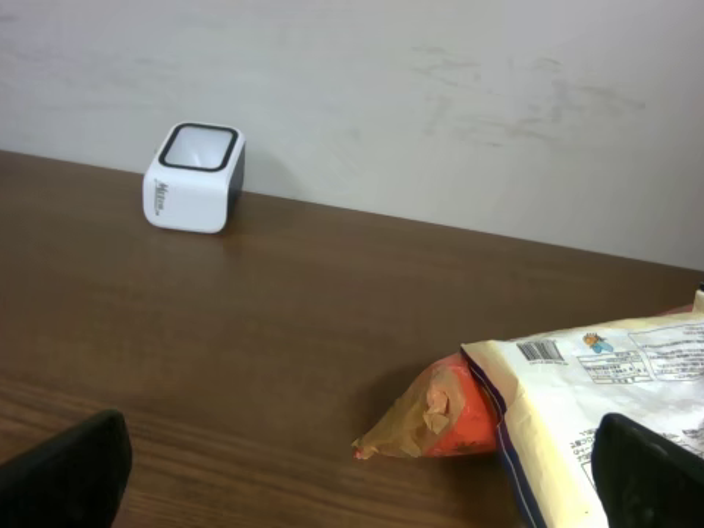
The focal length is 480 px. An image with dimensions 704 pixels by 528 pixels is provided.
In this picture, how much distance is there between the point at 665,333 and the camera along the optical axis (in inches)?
11.57

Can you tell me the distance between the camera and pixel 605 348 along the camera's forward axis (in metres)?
0.276

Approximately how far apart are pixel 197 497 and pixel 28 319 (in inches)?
8.67

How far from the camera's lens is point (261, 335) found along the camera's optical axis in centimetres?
39.1

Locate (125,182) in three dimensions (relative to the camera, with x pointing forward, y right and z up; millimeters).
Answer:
(627, -298, 107)

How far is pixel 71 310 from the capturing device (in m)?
0.390

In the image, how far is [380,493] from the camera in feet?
0.909

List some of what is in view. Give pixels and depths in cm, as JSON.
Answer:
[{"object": "barcode", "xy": [541, 349], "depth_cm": 26.6}]

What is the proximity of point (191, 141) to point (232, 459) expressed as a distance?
388mm

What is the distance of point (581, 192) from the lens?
1.823 feet

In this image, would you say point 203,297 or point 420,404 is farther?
point 203,297

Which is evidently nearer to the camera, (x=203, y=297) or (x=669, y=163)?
(x=203, y=297)

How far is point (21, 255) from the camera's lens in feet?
1.477

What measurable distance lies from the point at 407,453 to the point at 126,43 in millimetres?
570

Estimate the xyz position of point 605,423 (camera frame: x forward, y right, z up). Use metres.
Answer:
(0.091, 0.049, -0.031)

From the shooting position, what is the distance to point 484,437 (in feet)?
0.843

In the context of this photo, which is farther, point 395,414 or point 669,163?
point 669,163

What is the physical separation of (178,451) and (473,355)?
7.28 inches
